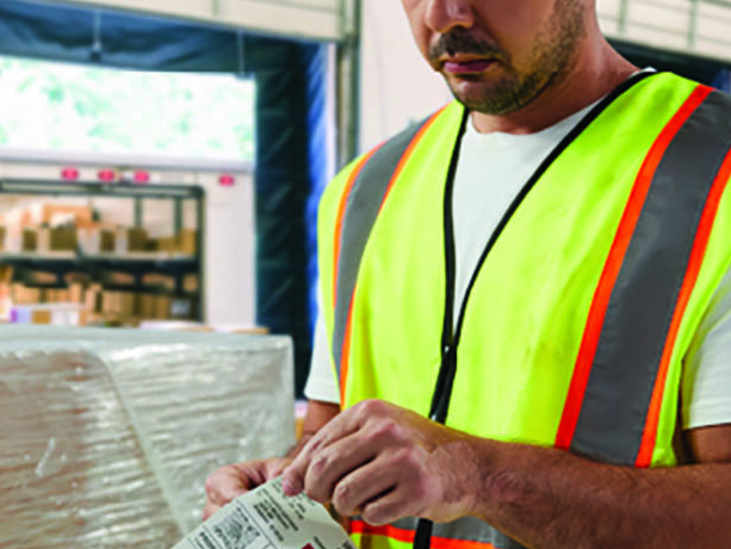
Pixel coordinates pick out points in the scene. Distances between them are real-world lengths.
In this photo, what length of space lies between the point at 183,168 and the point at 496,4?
19.6 ft

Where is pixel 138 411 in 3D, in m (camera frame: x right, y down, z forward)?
(-0.43, 0.26, 1.82)

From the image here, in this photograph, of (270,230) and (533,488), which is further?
(270,230)

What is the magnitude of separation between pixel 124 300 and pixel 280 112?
1699 mm

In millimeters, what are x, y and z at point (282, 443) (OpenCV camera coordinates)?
(-177, 356, 2057)

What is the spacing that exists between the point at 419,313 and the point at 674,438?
28 centimetres

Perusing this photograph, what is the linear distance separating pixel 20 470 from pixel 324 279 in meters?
0.79

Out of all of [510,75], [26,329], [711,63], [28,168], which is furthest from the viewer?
[711,63]

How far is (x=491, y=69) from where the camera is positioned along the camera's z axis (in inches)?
39.1

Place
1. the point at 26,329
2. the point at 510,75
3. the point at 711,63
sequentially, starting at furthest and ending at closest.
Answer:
the point at 711,63 > the point at 26,329 > the point at 510,75

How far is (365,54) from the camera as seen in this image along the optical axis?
6.49 meters

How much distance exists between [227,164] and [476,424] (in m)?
6.09

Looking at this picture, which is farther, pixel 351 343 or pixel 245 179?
pixel 245 179

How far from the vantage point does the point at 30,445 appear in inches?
66.3

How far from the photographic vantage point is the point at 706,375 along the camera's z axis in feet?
2.79

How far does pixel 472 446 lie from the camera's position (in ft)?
2.66

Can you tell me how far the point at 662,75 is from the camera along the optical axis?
1.05 meters

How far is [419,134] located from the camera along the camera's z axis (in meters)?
1.21

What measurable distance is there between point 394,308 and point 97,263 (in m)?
5.95

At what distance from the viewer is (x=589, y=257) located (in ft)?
2.93

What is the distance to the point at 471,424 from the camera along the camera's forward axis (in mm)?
940

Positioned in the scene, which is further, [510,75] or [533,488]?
[510,75]

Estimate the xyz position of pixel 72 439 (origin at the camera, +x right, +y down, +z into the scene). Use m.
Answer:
(-0.53, 0.30, 1.74)
